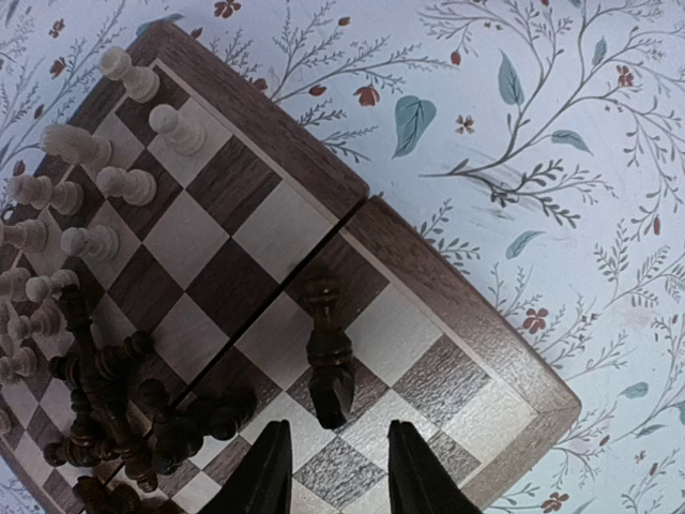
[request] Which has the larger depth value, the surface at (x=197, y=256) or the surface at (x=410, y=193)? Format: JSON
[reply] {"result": "surface at (x=410, y=193)"}
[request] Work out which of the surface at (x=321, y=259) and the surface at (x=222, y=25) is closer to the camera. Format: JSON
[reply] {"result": "surface at (x=321, y=259)"}
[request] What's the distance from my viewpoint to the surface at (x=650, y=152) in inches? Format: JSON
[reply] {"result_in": 6.3}
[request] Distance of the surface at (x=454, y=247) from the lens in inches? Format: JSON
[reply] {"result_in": 6.4}
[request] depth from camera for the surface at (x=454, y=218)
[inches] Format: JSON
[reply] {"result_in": 6.4}
